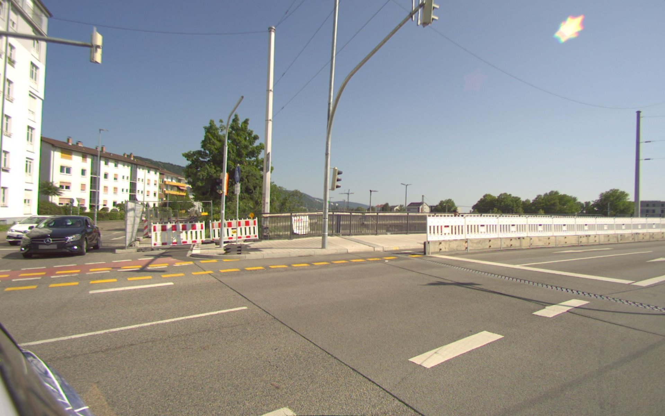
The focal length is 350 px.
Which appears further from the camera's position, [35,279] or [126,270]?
[126,270]

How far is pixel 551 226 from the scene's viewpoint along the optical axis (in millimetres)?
17334

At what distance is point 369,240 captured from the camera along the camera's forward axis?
1755cm

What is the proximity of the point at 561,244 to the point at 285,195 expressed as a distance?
18.2m

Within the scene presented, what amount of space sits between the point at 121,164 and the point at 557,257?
8665cm

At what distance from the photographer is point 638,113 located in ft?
91.5

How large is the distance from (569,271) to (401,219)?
41.0ft

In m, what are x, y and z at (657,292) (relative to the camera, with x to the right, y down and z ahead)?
(6.58, 1.65, 6.89)

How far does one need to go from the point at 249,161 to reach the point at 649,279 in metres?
30.8

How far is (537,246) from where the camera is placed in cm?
1646

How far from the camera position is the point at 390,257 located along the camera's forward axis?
1268 cm

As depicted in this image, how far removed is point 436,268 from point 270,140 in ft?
36.5

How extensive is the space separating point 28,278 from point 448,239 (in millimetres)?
13159

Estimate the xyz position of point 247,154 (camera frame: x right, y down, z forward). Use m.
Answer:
(-7.77, -4.97, 33.81)

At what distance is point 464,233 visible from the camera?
46.8 feet

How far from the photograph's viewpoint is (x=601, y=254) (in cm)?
1377

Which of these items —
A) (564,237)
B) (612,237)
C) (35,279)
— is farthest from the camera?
(612,237)

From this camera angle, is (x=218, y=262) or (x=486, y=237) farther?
(x=486, y=237)

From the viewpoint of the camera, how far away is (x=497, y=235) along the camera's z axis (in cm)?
1525

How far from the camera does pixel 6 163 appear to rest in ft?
92.6

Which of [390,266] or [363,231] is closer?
[390,266]

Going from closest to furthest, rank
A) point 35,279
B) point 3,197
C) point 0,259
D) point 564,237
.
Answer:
point 35,279, point 0,259, point 564,237, point 3,197

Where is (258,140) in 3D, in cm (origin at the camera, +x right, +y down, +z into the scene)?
(-683, -635, 3428)
